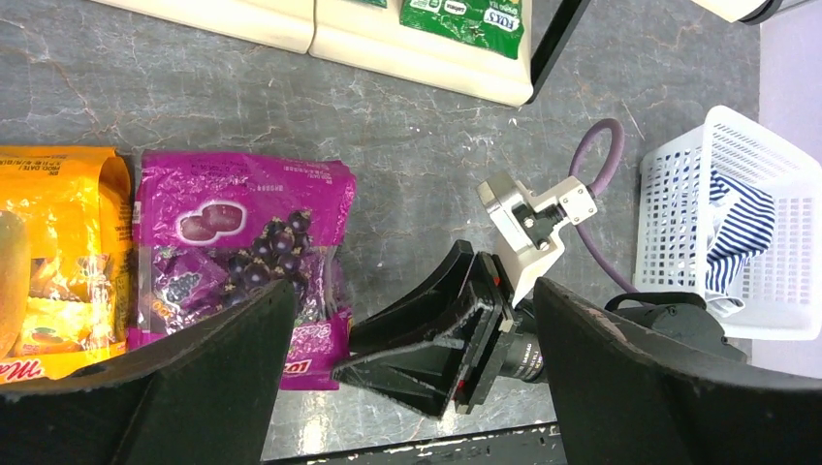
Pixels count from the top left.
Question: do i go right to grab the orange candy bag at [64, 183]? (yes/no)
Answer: No

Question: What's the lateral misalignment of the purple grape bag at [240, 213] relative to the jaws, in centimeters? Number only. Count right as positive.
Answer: -10.6

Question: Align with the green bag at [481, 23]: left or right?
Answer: right

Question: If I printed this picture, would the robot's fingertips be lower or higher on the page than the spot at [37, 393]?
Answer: Higher

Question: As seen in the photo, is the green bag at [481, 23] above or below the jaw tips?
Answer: Above

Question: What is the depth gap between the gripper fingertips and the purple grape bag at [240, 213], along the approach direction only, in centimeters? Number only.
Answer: 9.4

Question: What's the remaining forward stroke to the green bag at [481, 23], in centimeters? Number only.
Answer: 31.9

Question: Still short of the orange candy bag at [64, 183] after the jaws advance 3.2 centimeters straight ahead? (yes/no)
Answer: Yes

